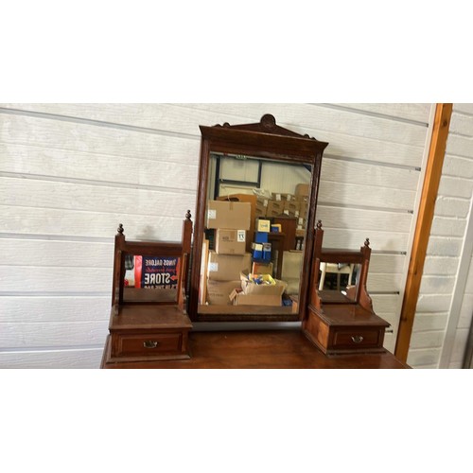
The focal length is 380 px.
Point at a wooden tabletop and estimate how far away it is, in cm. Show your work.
Pixel: (263, 352)
Endpoints: (104, 352), (408, 366)
Apparent size = sqrt((408 - 104)**2 + (366 - 352)**2) = 304 px
Real size ~ 102.1 cm
Depth = focal length * real size / apparent size = 380 * 102.1 / 304 = 127.6 cm
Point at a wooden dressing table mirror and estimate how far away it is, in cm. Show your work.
Pixel: (254, 256)
Endpoints: (254, 367), (266, 114)
Apparent size = sqrt((266 - 254)**2 + (367 - 114)**2) = 253 px
Real size ~ 90.1 cm
Depth = focal length * real size / apparent size = 380 * 90.1 / 253 = 135.3 cm
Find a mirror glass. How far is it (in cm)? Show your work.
Pixel: (253, 235)
Endpoints: (245, 312), (260, 159)
Apparent size = sqrt((260 - 245)**2 + (312 - 159)**2) = 154 px
Real size ~ 55.2 cm
Depth = focal length * real size / apparent size = 380 * 55.2 / 154 = 136.2 cm
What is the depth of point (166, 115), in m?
1.321
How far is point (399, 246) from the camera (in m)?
1.603
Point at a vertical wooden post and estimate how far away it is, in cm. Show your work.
Pixel: (423, 226)
Endpoints: (400, 359), (446, 103)
Apparent size = sqrt((446 - 400)**2 + (359 - 103)**2) = 260 px
Real size ~ 107.7 cm
Depth = focal length * real size / apparent size = 380 * 107.7 / 260 = 157.4 cm
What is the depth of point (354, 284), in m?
1.477
